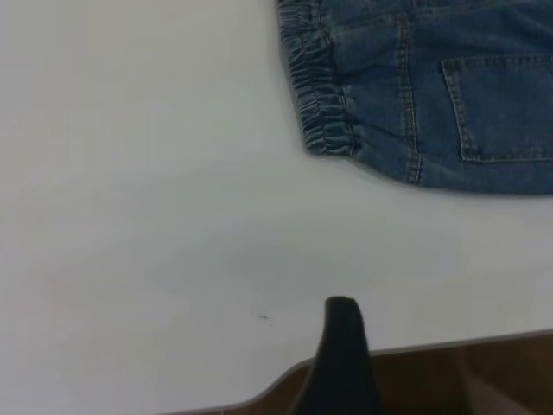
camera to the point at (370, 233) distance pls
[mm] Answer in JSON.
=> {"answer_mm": 438}
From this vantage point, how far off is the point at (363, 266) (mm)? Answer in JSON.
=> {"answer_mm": 423}
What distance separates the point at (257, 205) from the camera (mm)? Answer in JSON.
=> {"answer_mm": 452}
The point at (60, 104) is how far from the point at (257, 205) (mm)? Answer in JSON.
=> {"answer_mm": 212}
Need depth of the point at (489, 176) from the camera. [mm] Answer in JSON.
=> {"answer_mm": 450}
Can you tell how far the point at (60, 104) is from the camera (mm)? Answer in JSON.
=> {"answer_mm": 497}
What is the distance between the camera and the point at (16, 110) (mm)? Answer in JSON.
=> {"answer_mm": 493}
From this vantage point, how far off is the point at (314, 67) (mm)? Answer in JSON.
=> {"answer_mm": 478}
